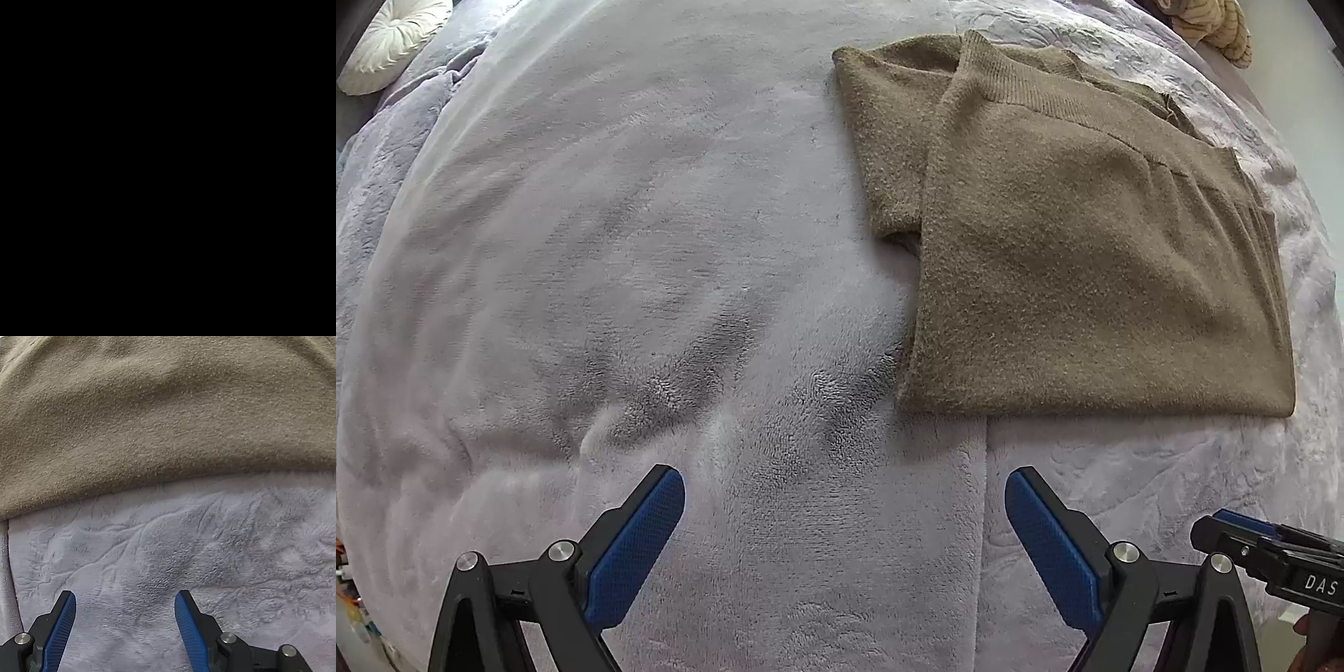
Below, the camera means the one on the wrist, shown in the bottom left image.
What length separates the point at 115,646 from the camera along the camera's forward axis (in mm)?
127

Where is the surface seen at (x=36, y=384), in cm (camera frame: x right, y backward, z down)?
(-11.2, -15.4, -11.7)

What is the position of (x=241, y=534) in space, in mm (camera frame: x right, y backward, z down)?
(43, -120, 16)

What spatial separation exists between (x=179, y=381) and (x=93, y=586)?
15.0 centimetres

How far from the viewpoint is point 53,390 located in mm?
148

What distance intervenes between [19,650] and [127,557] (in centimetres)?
8.7

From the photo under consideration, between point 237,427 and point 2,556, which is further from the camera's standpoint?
point 2,556

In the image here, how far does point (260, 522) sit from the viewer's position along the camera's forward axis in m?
0.118

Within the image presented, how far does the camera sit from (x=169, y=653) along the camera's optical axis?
119mm

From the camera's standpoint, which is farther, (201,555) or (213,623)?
(201,555)

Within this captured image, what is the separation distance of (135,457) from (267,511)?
0.279ft

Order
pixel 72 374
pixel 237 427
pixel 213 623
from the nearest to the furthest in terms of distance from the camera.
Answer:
pixel 213 623, pixel 237 427, pixel 72 374

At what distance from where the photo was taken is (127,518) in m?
0.133

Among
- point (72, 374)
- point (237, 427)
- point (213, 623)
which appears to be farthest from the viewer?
point (72, 374)

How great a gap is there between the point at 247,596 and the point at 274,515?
0.050 meters

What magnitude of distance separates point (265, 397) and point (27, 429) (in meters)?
0.183

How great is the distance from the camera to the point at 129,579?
13.0cm

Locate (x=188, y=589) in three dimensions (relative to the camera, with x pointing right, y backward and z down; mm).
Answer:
(14, -123, 50)

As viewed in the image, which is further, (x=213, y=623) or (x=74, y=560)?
(x=74, y=560)

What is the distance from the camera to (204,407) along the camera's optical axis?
126 mm

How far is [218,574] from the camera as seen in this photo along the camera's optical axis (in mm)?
120

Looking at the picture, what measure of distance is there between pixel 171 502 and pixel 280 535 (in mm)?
68

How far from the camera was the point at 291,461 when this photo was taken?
11.4 centimetres
